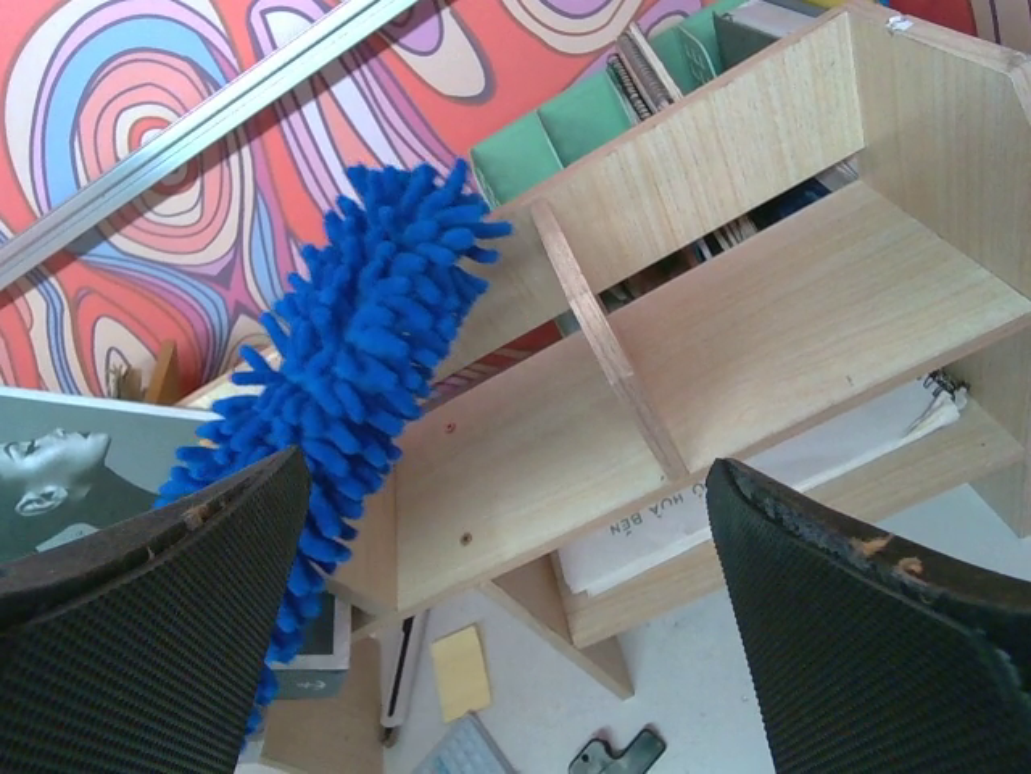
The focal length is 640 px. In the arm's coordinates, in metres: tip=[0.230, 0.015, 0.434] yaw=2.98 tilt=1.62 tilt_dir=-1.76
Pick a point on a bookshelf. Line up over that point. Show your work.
Bookshelf: at (896, 281)
Spot straight below the gripper: (715, 697)
Offset right in the picture ~ 0.142 m
Offset up in the picture ~ 0.194 m
Picture right, in the arm's axes = (cos(yaw), sin(yaw)) = (cos(2.98), sin(2.98)) = (-0.987, 0.161)
Picture up, in the arm's axes = (-sin(yaw), cos(yaw)) = (-0.161, -0.987)
Move = offset right * picture right + offset up * picture up = 0.142 * (-0.987, 0.161) + 0.194 * (-0.161, -0.987) = (-0.171, -0.169) m
Goal = tip + move = (0.230, 0.015) + (-0.171, -0.169) = (0.059, -0.154) m
Length of the move = sqrt((-0.171)**2 + (-0.169)**2) = 0.240 m
Lined up already (within 0.02 m)? 0.240 >= 0.02, so no
